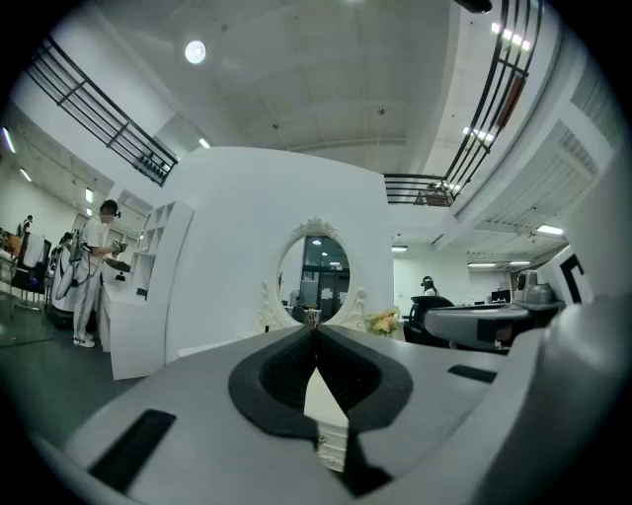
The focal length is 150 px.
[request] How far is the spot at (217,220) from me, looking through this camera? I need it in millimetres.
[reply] About 1248 millimetres.
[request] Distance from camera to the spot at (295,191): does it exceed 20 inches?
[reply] yep
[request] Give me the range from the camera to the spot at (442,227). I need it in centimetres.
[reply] Roughly 235.1 centimetres.
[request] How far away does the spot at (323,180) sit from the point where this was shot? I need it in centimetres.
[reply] Roughly 108.9 centimetres.
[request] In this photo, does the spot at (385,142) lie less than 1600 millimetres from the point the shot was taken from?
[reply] nope
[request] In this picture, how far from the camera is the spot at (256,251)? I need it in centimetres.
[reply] That's 102.6 centimetres.
